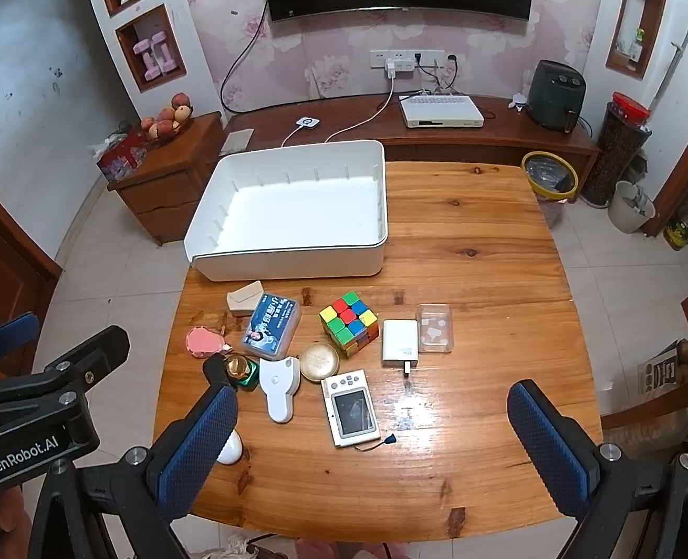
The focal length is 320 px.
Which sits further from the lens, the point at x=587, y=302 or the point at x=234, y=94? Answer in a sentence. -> The point at x=234, y=94 is the more distant one.
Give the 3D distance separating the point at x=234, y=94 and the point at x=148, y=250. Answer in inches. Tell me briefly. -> Looks like 34.6 inches.
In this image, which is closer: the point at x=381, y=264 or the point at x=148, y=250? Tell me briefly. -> the point at x=381, y=264
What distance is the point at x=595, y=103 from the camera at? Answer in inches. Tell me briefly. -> Roughly 40.7 inches from the viewpoint.
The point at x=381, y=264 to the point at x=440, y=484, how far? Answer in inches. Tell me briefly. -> Close to 11.8 inches.
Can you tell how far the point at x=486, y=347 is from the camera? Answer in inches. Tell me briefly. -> Approximately 15.4 inches.
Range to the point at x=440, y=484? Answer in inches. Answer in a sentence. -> It's about 12.2 inches away.
